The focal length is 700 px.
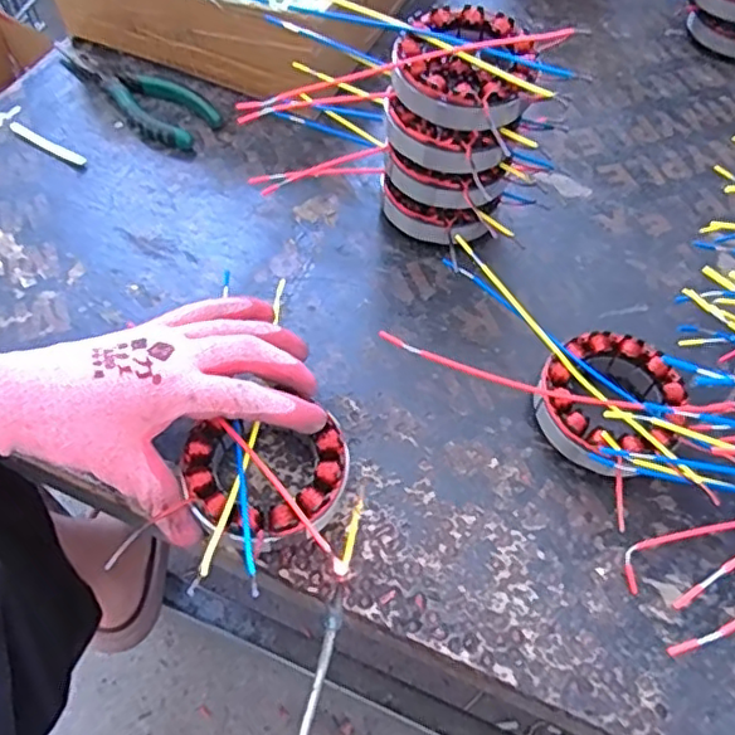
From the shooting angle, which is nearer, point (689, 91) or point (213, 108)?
point (213, 108)

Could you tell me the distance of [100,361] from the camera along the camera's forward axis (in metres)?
0.35

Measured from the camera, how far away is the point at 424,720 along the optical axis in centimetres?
70.7

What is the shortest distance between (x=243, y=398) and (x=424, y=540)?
0.414 ft

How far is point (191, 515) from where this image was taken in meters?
0.37

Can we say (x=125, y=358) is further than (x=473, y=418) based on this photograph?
No

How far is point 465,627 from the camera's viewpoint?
1.192 ft

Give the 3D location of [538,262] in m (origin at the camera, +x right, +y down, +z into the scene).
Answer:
(0.122, -0.075, 0.497)

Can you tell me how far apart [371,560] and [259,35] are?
379 mm

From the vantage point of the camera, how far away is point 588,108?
59.4cm

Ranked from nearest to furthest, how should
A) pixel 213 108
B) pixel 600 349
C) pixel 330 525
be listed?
1. pixel 330 525
2. pixel 600 349
3. pixel 213 108

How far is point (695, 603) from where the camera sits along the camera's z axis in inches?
14.73

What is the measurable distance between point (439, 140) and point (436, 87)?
3.3 cm

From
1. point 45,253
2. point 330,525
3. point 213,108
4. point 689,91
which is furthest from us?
point 689,91

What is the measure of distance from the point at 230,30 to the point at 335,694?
0.72 meters

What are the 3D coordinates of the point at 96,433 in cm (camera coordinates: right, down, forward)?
(-12.9, 3.1, 34.0)

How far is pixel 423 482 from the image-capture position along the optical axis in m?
0.41

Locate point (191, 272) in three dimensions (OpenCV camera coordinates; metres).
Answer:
(-0.118, -0.064, 0.477)

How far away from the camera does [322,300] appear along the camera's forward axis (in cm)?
47.3

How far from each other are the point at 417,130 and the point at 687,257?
9.08 inches

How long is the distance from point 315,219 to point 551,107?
0.24 m

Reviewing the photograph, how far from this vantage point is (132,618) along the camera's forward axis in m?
0.71

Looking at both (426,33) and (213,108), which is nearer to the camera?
(426,33)
